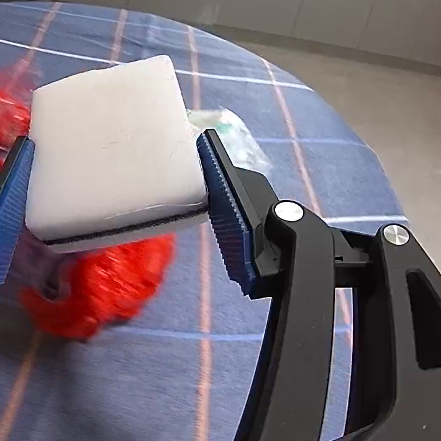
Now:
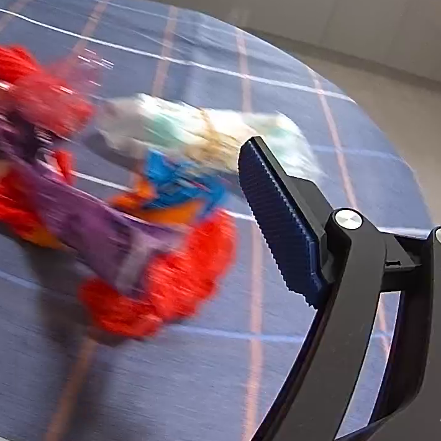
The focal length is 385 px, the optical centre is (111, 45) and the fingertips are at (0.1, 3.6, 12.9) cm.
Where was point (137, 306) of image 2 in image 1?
[71, 308]
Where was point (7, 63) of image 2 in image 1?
out of view
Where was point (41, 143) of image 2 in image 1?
out of view
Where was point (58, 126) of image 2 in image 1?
out of view
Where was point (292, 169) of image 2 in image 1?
[241, 162]
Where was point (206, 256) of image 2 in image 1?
[141, 256]
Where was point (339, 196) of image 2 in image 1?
[292, 187]
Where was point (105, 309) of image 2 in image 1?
[40, 312]
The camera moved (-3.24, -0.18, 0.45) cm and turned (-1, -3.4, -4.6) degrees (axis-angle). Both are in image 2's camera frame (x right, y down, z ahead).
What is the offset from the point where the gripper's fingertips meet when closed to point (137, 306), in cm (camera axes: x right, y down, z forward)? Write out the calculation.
Same point in image 1: (71, 308)
Lens distortion: too large to triangulate
Estimated depth ≈ 15.2 cm
Right of the camera ≈ 1.2 cm
Down from the camera ≈ 12.4 cm
From the fingertips = (right, down, depth) - fingertips = (1.2, 12.4, 15.2) - (0.1, 3.6, 12.9) = (1.1, 8.8, 2.3) cm
Is that point where the fingertips would close? no
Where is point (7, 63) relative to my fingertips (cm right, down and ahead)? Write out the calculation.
Same point in image 1: out of view, so can't triangulate
Estimated depth ≈ 31.7 cm
Right of the camera ≈ -8.8 cm
Down from the camera ≈ 1.6 cm
From the fingertips = (right, down, depth) - fingertips = (-8.8, 1.6, 31.7) - (0.1, 3.6, 12.9) = (-8.9, -2.0, 18.8) cm
Is that point where the fingertips would close? no
